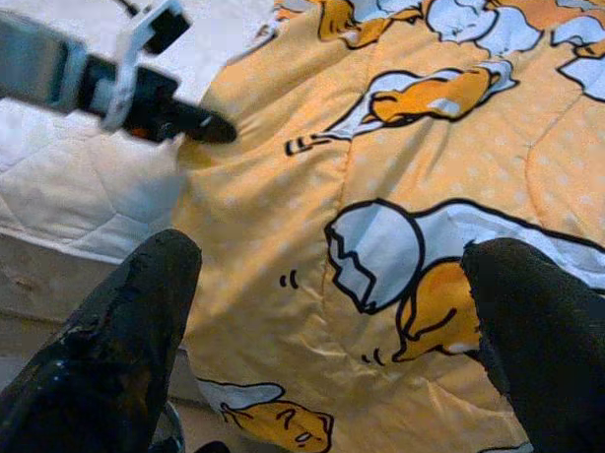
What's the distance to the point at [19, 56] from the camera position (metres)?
I'd say 0.259 metres.
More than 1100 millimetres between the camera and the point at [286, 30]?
No
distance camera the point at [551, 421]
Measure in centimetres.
Depth: 7.1 centimetres.
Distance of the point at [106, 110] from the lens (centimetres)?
I'd say 30.2 centimetres.
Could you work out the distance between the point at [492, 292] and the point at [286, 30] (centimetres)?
~46.1 centimetres
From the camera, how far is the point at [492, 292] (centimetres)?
Roughly 8.9 centimetres from the viewpoint.
